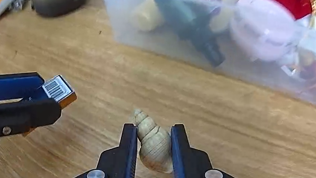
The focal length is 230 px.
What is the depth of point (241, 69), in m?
0.20
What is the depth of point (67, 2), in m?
0.30
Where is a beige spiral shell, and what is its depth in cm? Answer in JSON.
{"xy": [153, 144], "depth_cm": 11.4}
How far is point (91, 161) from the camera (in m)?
0.16
